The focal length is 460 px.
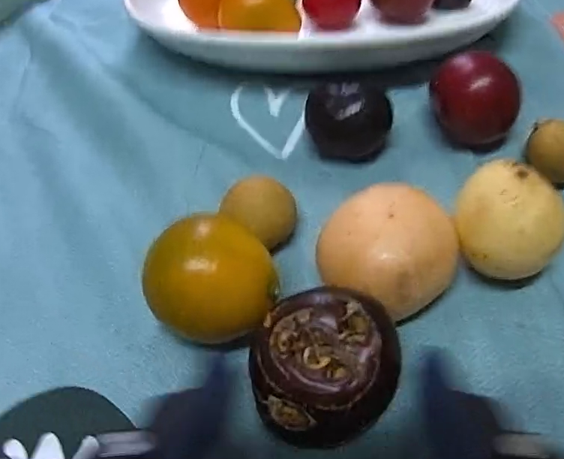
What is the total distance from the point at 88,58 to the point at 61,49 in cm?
3.7

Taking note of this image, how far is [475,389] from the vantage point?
0.401ft

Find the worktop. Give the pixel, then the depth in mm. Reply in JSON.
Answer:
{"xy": [22, 181], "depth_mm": 198}

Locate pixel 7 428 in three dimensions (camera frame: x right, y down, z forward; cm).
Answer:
(-9.3, 6.5, 12.4)

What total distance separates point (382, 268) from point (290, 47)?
109 mm

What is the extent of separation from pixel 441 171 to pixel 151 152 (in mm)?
124

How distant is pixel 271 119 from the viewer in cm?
20.4

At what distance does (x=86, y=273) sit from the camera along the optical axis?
16.2 cm

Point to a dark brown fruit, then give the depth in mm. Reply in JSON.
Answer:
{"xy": [325, 366], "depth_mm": 109}

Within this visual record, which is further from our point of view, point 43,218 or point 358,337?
point 43,218

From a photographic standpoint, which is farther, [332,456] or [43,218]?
[43,218]

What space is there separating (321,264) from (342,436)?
0.052 meters

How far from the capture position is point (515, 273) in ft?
0.433

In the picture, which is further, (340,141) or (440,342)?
(340,141)

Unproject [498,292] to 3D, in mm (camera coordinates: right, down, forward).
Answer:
(72, 21, 141)

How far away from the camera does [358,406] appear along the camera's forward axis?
106 millimetres

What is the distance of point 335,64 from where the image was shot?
197 millimetres

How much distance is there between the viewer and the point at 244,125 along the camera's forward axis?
0.204m

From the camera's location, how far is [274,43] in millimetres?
186
